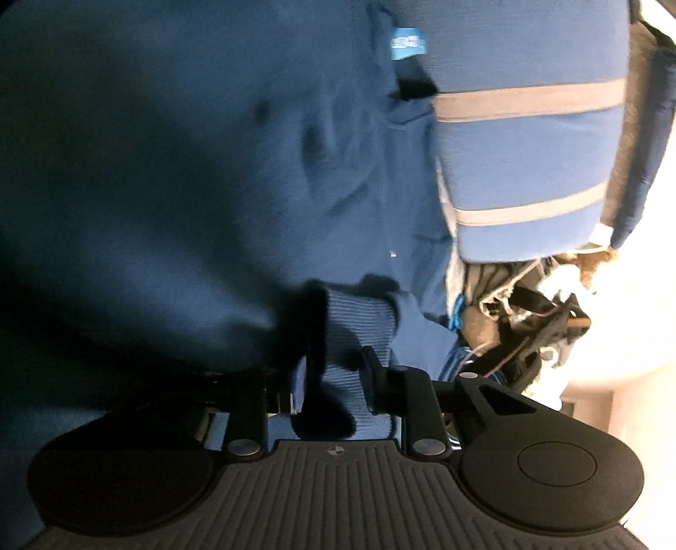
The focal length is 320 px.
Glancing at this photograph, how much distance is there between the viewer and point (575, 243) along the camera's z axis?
1.715 feet

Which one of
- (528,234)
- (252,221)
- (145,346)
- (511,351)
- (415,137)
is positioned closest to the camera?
(145,346)

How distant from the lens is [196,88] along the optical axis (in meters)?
0.075

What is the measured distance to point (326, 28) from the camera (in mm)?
137

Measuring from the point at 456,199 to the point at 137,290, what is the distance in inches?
18.91

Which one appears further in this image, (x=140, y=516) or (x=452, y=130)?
(x=452, y=130)

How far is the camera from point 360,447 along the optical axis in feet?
0.197

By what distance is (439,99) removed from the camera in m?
0.318

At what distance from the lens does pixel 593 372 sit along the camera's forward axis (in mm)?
2295

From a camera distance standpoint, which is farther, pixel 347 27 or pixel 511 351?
pixel 511 351

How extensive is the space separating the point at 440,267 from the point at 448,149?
0.538ft

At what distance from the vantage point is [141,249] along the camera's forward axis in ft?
0.245

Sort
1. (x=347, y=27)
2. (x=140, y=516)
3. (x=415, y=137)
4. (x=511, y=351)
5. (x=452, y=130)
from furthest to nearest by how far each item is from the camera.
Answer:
(x=511, y=351) → (x=452, y=130) → (x=415, y=137) → (x=347, y=27) → (x=140, y=516)

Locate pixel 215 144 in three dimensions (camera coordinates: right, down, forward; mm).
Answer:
(-38, -44, 88)

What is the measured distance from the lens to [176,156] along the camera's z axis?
0.078 metres

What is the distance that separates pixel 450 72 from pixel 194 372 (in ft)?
1.221

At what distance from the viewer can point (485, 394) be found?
0.083 meters

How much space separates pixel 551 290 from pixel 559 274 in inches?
1.74

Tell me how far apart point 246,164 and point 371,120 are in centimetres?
14.8

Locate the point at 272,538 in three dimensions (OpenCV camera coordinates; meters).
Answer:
(-0.010, 0.040, 0.037)

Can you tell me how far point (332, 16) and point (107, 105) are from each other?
0.154 meters

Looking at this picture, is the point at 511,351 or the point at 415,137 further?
the point at 511,351

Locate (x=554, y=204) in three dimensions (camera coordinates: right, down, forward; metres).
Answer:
(0.371, -0.133, 0.425)
